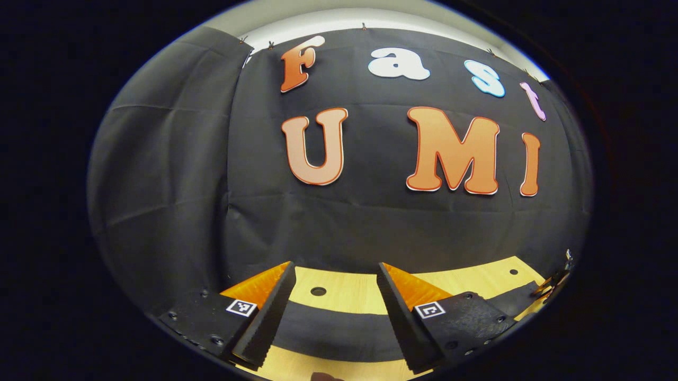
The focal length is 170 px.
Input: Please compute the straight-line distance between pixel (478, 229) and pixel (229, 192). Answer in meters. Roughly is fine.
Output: 1.17
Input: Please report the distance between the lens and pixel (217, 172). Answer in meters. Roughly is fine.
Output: 0.65
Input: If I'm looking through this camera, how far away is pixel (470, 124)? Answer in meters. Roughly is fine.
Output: 0.45
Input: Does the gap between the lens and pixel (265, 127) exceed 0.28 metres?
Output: Yes.
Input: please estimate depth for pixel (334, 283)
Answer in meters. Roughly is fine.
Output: 0.57
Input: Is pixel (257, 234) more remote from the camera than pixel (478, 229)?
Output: Yes.
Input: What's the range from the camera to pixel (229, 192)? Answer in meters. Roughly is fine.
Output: 0.73
